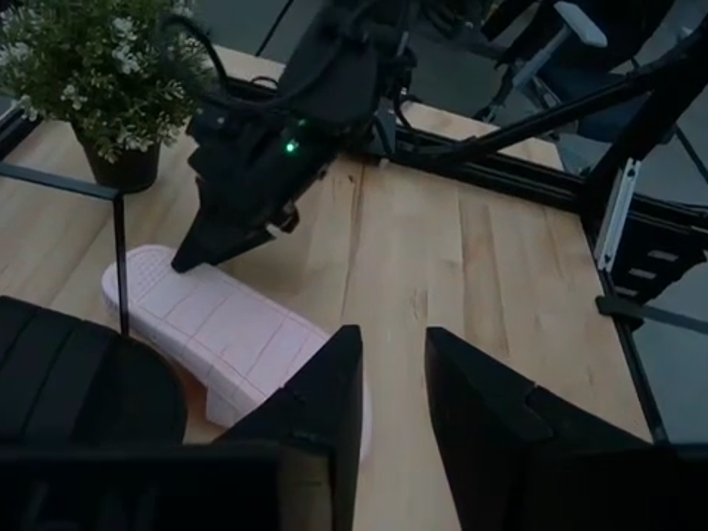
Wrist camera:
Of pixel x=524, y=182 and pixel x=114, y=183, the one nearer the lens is pixel x=114, y=183.
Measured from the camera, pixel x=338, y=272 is 527 mm away.
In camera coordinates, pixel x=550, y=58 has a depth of 1950 mm.
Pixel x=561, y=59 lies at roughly 1958 mm from the camera.
